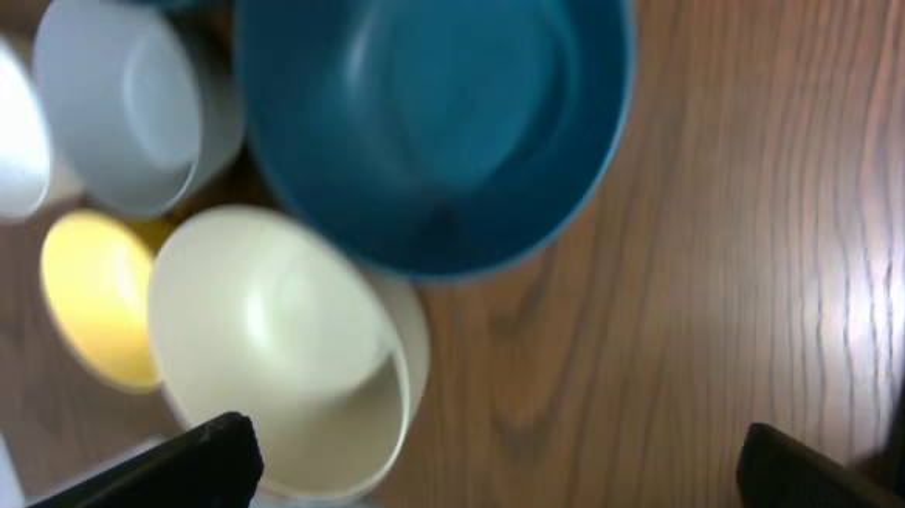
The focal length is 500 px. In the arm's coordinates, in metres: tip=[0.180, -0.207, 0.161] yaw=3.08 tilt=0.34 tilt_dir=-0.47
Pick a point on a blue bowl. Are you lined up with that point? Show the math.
Blue bowl: pixel (436, 106)
Where the gripper would land: (598, 250)
Error right in the image ≈ -0.086 m
Error up in the image ≈ 0.070 m
Image right, in the arm's axes = (cos(yaw), sin(yaw)) = (cos(3.08), sin(3.08)) = (-0.998, 0.062)
Image up, in the arm's axes = (-sin(yaw), cos(yaw)) = (-0.062, -0.998)
Move = error right · image right + error up · image up = -0.086 · (-0.998, 0.062) + 0.070 · (-0.062, -0.998) = (0.081, -0.075) m
New position = tip + move = (0.180, -0.207) + (0.081, -0.075) = (0.261, -0.282) m
Length of the move = √(0.081² + (-0.075)²) = 0.110 m
Lined up (within 0.02 m)? 0.110 ≥ 0.02, so no
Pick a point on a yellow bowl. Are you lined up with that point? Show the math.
Yellow bowl: pixel (98, 253)
Where the gripper would land: (598, 250)
Error right in the image ≈ -0.341 m
Error up in the image ≈ -0.025 m
Image right, in the arm's axes = (cos(yaw), sin(yaw)) = (cos(3.08), sin(3.08)) = (-0.998, 0.062)
Image up, in the arm's axes = (-sin(yaw), cos(yaw)) = (-0.062, -0.998)
Move = error right · image right + error up · image up = -0.341 · (-0.998, 0.062) + (-0.025) · (-0.062, -0.998) = (0.342, 0.004) m
New position = tip + move = (0.180, -0.207) + (0.342, 0.004) = (0.522, -0.203) m
Length of the move = √(0.342² + 0.004²) = 0.342 m
Lined up (within 0.02 m)? 0.342 ≥ 0.02, so no
